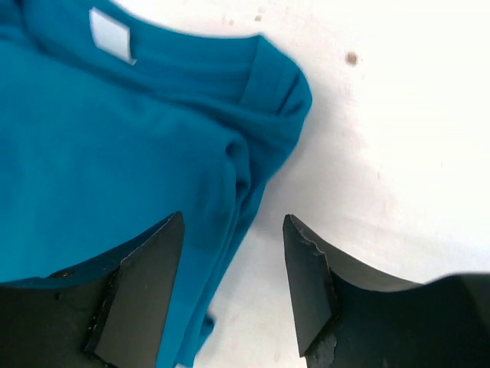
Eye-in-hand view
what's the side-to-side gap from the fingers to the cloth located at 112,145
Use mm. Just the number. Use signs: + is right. -67
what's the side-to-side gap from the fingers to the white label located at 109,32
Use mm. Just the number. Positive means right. -71
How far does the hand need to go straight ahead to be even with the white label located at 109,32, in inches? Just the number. 4
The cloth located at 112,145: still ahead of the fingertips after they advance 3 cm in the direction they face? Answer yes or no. yes
